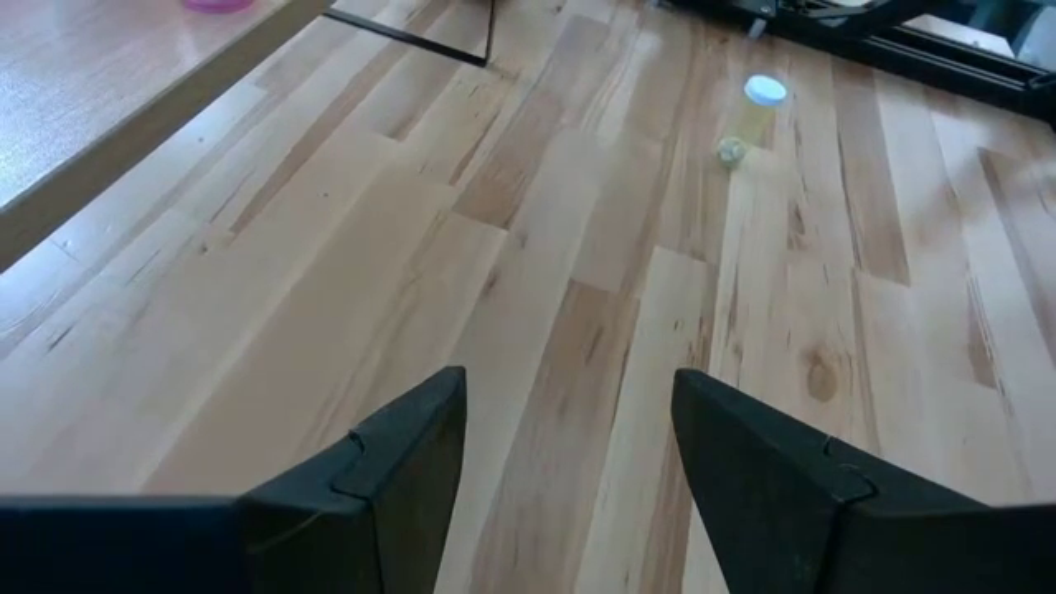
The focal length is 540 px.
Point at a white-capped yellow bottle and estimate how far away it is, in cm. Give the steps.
Position in the image: (764, 91)
Endpoints: (727, 166), (772, 77)
Apparent span = √((772 - 727)² + (166 - 77)²) = 100 px
True span ≈ 6.6 cm
Depth = focal length · true span / apparent span = 540 · 6.6 / 100 = 35.6 cm
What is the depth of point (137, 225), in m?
0.28
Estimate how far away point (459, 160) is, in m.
0.35
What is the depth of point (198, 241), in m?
0.28
